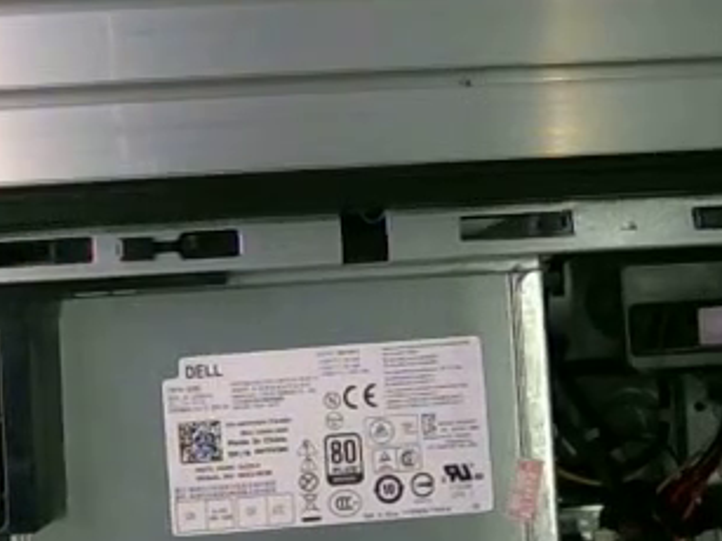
The spot at pixel (351,102) and the spot at pixel (156,518): which of them is farther from the lens? Tell me briefly. The spot at pixel (351,102), it's more distant.
how far between the spot at pixel (438,74) and the spot at pixel (610,262)
Answer in centimetres. Tell me briefly. Close to 18.8 cm.
How far away from the viewer does the spot at pixel (438,74) sit? Answer in centimetres. Tell me briefly. Depth: 40.0 cm.
